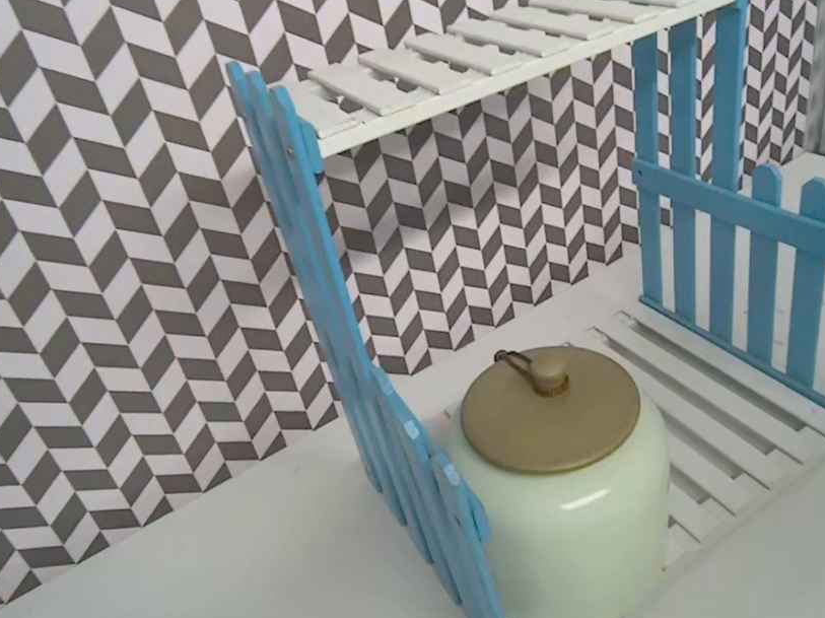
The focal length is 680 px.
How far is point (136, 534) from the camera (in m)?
0.511
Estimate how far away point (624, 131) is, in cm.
68.6
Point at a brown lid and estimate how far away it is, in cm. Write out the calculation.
Location: (550, 408)
Edge pixels: (462, 409), (639, 409)
Apparent size = 639 − 462 = 177 px
Real size ≈ 9.5 cm
Depth = focal length × real size / apparent size = 680 × 9.5 / 177 = 36.5 cm
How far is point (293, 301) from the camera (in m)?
0.551
